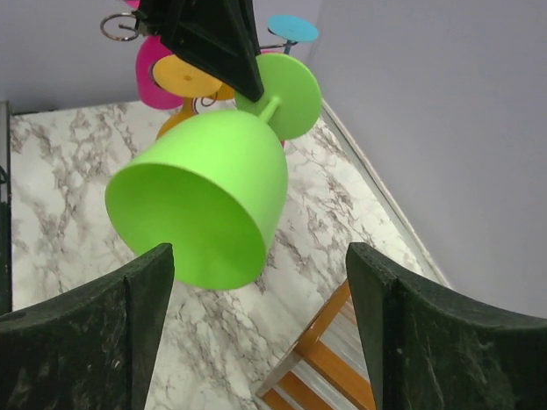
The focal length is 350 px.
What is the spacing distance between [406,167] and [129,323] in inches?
28.31

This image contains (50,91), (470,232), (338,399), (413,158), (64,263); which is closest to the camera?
(338,399)

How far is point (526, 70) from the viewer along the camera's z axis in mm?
479

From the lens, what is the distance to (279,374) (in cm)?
34.5

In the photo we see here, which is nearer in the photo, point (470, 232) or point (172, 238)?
point (172, 238)

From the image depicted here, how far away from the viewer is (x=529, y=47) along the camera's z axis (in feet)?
1.54

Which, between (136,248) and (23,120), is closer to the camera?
(136,248)

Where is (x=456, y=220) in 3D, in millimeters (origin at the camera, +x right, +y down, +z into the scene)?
(344, 30, 644)

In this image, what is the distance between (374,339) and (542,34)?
0.54 m

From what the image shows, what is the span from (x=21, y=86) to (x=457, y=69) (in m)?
0.88

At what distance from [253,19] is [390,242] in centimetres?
56.1

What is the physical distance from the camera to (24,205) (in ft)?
2.07

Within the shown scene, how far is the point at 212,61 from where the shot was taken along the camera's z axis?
271mm

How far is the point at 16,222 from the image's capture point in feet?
2.00

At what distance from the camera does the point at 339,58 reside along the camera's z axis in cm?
86.4

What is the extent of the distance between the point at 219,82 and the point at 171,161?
0.908 ft

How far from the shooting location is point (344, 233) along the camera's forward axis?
0.71 metres

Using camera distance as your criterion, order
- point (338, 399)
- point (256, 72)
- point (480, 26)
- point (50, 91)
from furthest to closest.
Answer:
point (50, 91)
point (480, 26)
point (338, 399)
point (256, 72)

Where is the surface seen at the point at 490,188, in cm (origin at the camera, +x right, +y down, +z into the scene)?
(36.1, -2.8, 56.7)

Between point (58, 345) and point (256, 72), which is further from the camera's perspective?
point (256, 72)

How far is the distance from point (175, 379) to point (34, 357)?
0.51 m

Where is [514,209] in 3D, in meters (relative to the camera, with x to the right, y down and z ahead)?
(0.380, 0.007, 0.537)

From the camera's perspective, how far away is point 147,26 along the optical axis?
248 mm
